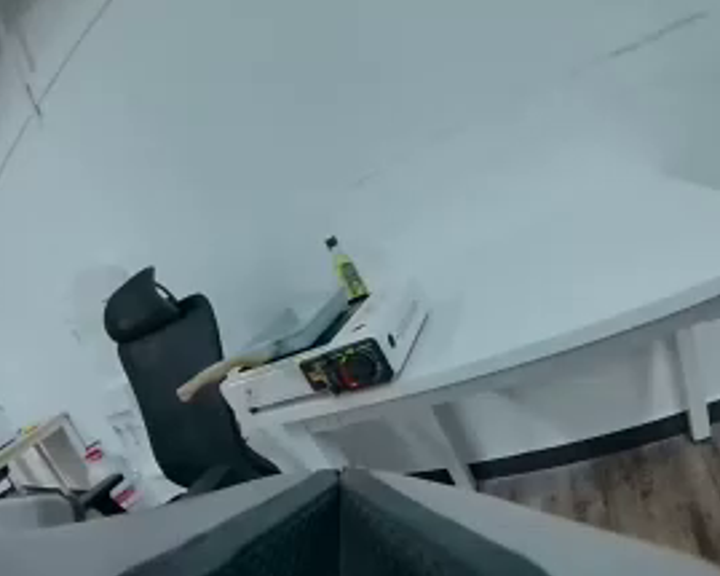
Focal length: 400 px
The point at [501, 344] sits 0.53 m from the camera.
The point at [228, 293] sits 1.44 m from the camera.
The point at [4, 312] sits 2.29 m from the camera.
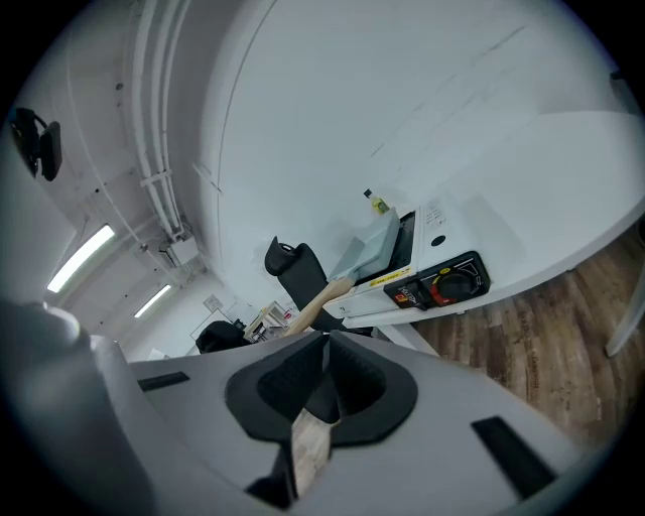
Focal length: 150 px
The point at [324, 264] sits 1.28 m from the camera.
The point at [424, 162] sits 0.53 m from the camera.
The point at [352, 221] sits 0.90 m from the camera.
